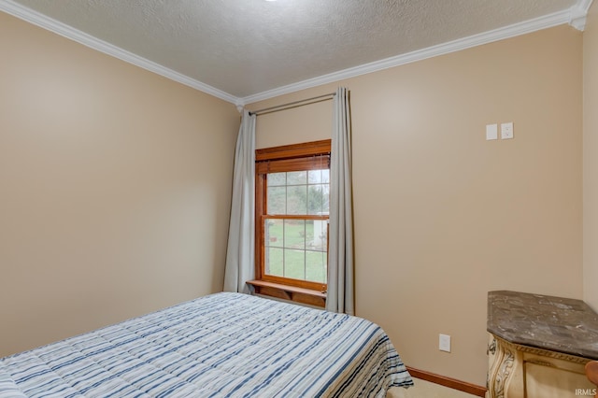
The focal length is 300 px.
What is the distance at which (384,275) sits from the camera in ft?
8.34

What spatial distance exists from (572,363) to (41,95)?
3272 mm

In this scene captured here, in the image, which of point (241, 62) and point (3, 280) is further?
point (241, 62)

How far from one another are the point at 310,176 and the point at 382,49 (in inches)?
51.6

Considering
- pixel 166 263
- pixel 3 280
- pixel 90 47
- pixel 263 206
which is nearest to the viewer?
pixel 3 280

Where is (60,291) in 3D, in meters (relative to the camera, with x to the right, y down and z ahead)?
(-1.66, 0.64, 2.08)

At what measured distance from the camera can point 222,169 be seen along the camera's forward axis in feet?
10.9

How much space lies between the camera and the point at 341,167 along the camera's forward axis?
106 inches

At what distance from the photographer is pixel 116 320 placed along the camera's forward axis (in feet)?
7.80

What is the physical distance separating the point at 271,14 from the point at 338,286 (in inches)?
83.5

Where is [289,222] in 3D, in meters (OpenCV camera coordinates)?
(-0.11, 0.26, 3.24)

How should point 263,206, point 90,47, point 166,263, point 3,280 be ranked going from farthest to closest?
1. point 263,206
2. point 166,263
3. point 90,47
4. point 3,280

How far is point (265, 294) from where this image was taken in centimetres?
325

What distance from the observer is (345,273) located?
2615 mm

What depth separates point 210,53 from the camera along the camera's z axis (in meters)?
2.45

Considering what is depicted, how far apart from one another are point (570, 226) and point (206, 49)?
9.38ft

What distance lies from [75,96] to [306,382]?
2421 mm

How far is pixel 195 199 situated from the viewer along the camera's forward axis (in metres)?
3.01

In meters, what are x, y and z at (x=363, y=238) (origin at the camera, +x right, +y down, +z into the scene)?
(0.57, 0.35, 2.65)

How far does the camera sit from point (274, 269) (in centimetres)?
333

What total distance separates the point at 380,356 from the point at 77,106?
267cm

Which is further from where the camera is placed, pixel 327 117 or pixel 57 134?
pixel 327 117
